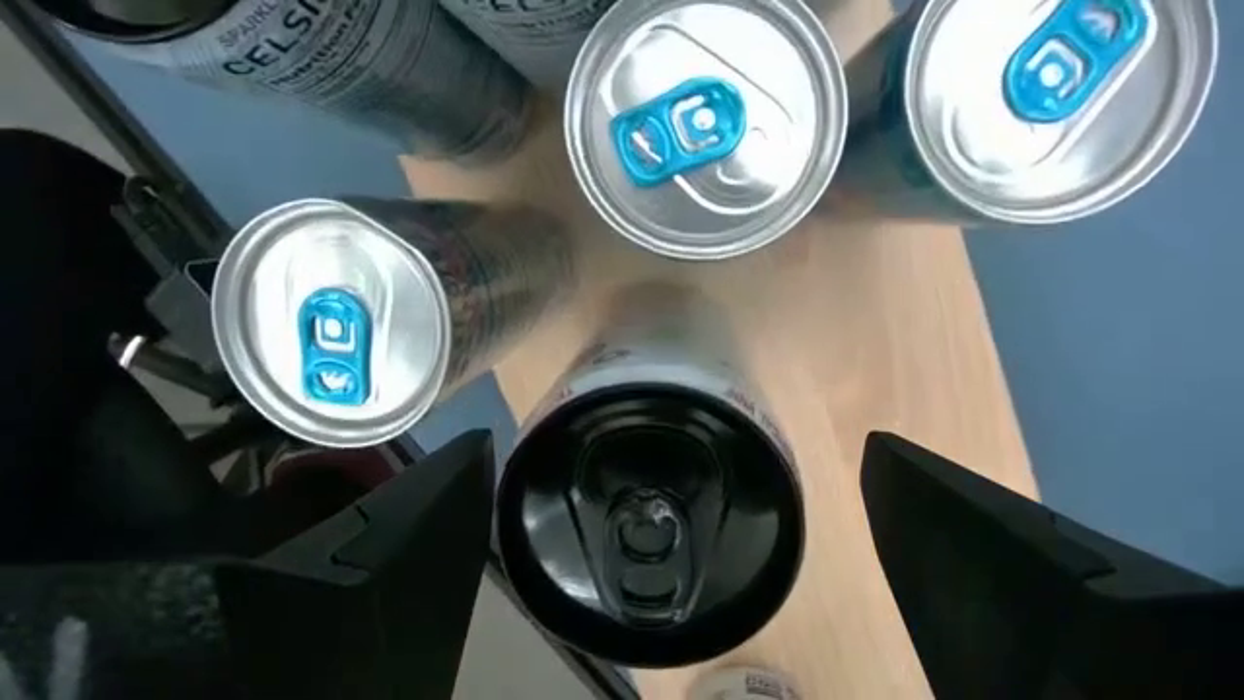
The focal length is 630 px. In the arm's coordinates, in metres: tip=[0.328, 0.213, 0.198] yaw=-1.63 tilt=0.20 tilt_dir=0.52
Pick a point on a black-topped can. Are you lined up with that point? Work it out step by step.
Black-topped can: pixel (652, 514)
Spot straight below the gripper: (692, 429)
Error right in the picture ≈ -0.007 m
Error up in the picture ≈ -0.015 m
Picture right, in the arm's axes = (cos(yaw), sin(yaw)) = (cos(-1.63), sin(-1.63)) = (-0.059, -0.998)
Picture up, in the arm's axes = (-sin(yaw), cos(yaw)) = (0.998, -0.059)
Move = error right × picture right + error up × picture up = -0.007 × (-0.059, -0.998) + (-0.015) × (0.998, -0.059) = (-0.015, 0.008) m
Target = tip + move = (0.328, 0.213) + (-0.015, 0.008) = (0.313, 0.221) m
Distance to move = √((-0.015)² + 0.008²) = 0.017 m
Lined up (within 0.02 m)? 0.017 < 0.02, so yes
